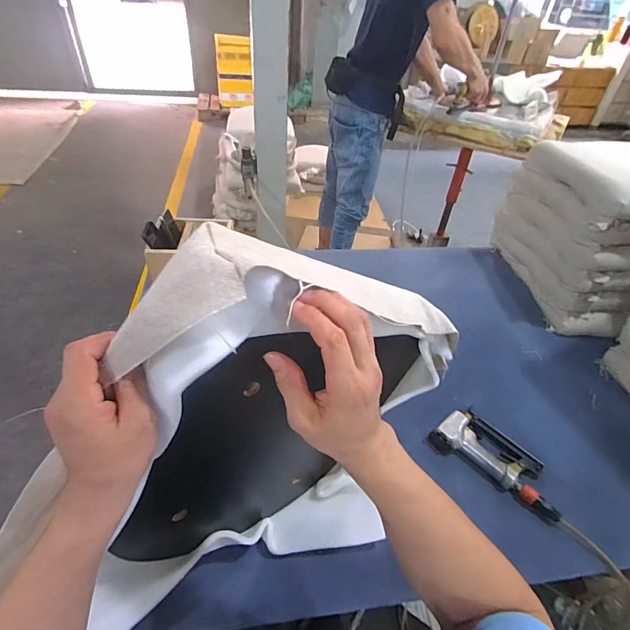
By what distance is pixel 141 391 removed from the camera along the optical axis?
0.329 metres

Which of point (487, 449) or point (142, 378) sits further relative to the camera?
point (487, 449)

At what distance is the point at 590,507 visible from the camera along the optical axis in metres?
0.809

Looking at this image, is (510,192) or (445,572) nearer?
(445,572)

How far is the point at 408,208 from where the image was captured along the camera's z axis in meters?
2.455

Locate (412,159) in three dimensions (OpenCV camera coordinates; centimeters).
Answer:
(59.1, -94.3, 237.4)

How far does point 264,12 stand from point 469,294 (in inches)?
46.15

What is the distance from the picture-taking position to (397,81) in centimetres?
139.9

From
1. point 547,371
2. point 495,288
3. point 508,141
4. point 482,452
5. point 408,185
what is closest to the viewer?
point 482,452

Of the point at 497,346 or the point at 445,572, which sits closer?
the point at 445,572

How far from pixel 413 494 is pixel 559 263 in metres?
0.972

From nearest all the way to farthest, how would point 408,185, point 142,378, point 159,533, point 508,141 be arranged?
point 142,378 < point 159,533 < point 508,141 < point 408,185

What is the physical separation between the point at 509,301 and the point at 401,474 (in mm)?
1000

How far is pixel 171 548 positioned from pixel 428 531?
0.447 metres

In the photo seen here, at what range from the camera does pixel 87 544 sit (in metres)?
0.312

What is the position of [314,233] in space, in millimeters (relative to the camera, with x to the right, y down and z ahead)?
(-2, -472, 2262)

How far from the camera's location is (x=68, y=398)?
29.8 centimetres

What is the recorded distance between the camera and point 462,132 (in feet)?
4.899

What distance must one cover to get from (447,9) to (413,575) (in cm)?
141.1

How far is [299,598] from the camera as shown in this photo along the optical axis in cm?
63.5

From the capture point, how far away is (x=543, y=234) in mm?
1146

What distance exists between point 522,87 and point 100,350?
1.945m

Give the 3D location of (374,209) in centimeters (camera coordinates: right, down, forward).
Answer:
(42.2, -75.4, 279.3)
